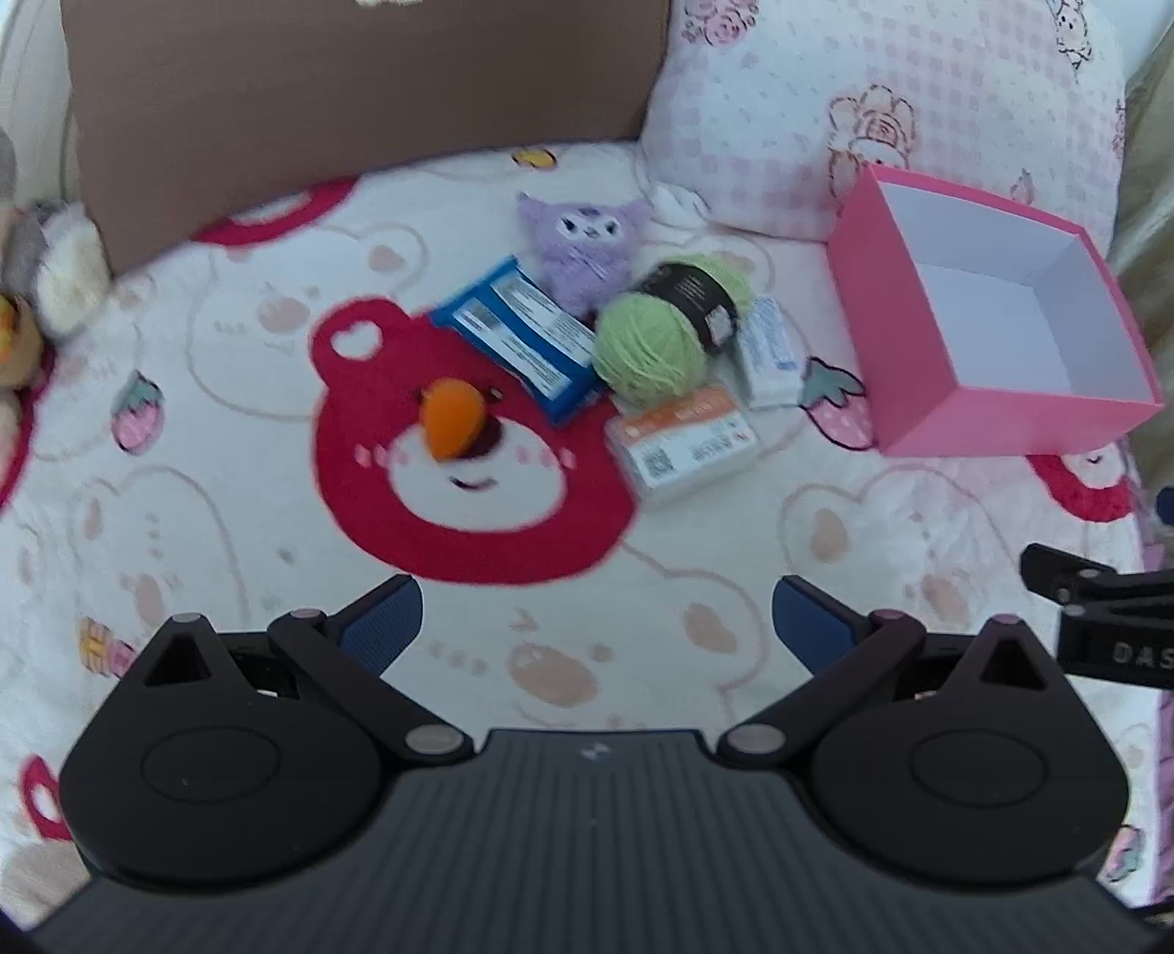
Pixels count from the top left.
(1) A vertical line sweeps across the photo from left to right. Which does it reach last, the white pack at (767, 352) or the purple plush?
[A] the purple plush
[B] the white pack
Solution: [B] the white pack
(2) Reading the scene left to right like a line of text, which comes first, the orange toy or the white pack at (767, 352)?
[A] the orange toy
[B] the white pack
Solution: [A] the orange toy
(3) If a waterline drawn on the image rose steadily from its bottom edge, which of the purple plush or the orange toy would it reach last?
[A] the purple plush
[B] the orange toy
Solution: [A] the purple plush
